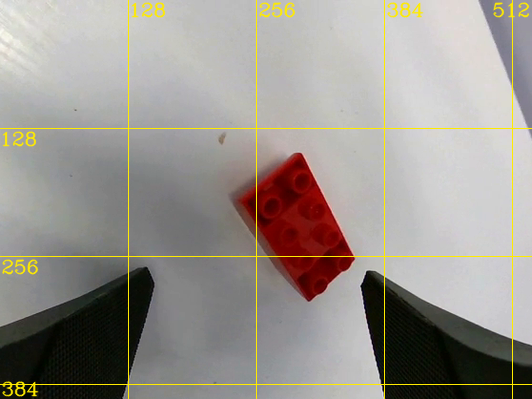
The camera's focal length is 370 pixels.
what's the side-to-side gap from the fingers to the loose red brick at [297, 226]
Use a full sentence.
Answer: In the left-right direction, the loose red brick at [297, 226] is displaced from the claw by 18 millimeters right.
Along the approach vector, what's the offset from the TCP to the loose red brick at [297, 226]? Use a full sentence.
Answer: The fingertips would come level with the loose red brick at [297, 226] after a forward move of 20 millimeters.
